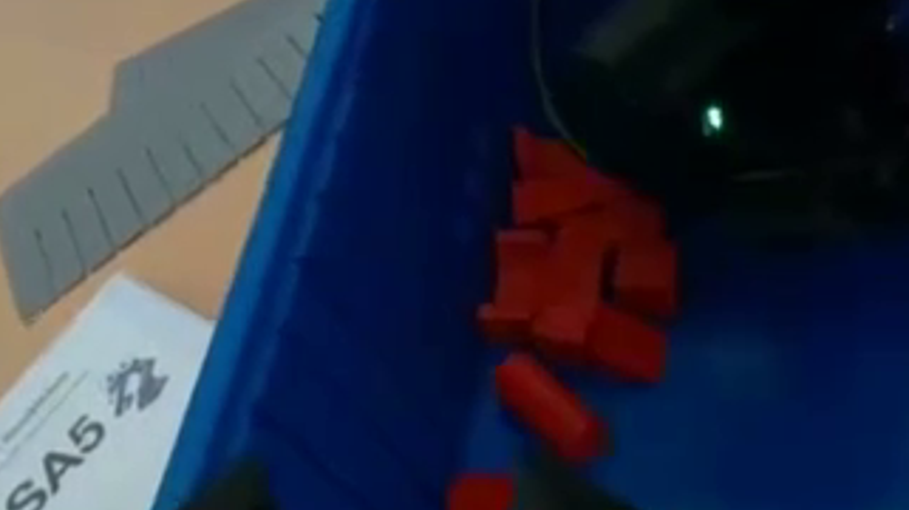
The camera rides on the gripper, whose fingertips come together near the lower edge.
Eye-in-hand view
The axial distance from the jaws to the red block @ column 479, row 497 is 32.0cm.
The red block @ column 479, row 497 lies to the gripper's right.
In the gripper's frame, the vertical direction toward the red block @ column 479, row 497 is down.
